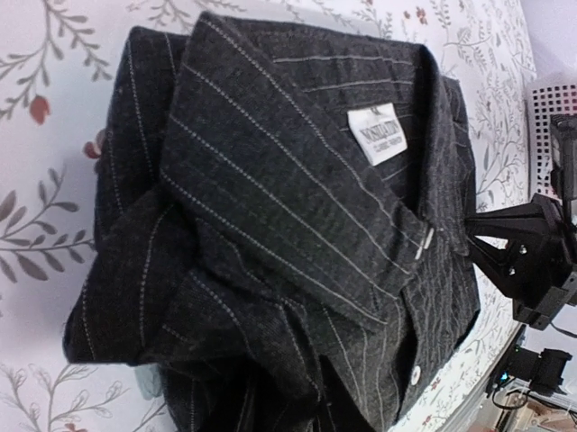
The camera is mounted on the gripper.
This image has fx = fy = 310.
Q1. Which object has the greater depth, pixel 322,40 or pixel 394,54?
A1. pixel 394,54

Q2. Tell me how far into the scene pixel 407,82 sits, measured from the camera. A rough figure will do. Spell it out.
A2. one hundred forty-seven millimetres

Q3. Quick check: how far is pixel 394,54 from pixel 355,94? A rough figure will do. Spell it out.
A3. forty-four millimetres

Q4. how far apart pixel 407,82 and pixel 322,40
A rough figure will do. Spell it out.
A4. fifty-nine millimetres

Q5. How far does the camera sit from pixel 360,86? A rough figure will do. Spell it out.
A5. one hundred twenty-eight millimetres

Q6. Pixel 333,278 is how far from the camera? A rough figure will do. Spell it out.
A6. one hundred four millimetres

